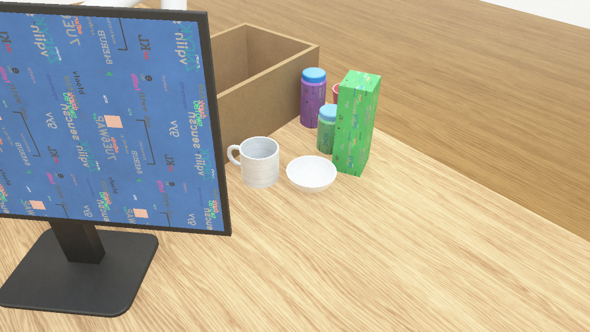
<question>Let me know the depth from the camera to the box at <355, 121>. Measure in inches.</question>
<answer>33.3</answer>
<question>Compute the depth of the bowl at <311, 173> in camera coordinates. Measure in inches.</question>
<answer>36.4</answer>
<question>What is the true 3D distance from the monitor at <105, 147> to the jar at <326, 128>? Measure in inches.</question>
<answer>20.2</answer>
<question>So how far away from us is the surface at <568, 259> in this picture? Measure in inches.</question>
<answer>29.7</answer>
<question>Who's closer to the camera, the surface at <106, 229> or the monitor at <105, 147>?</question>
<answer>monitor at <105, 147></answer>
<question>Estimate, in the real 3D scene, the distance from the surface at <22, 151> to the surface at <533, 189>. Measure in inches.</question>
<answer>96.2</answer>
